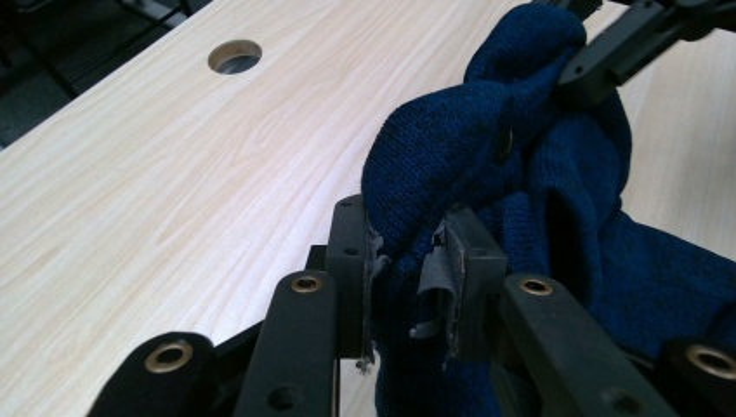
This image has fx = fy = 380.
Of the point at column 103, row 21 and the point at column 235, row 273, the lower depth value goes to the point at column 235, row 273.
The distance between the camera and the point at column 589, row 155 comes out to 150 mm.
The camera sees the point at column 127, row 297 at a depth of 229 mm.
From the viewpoint of this photo, the point at column 433, row 327 is 93 mm away.
The distance of the point at column 235, row 273 from the point at column 127, row 297 is about 66 mm.
Between the point at column 157, row 16 and the point at column 358, row 178, the one that lies farther from the camera is the point at column 157, row 16.
distance from the point at column 358, row 178 to the point at column 157, row 16 is roughly 1630 mm
Taking depth into account, the point at column 433, row 327 and the point at column 103, row 21 are 1952 mm apart.
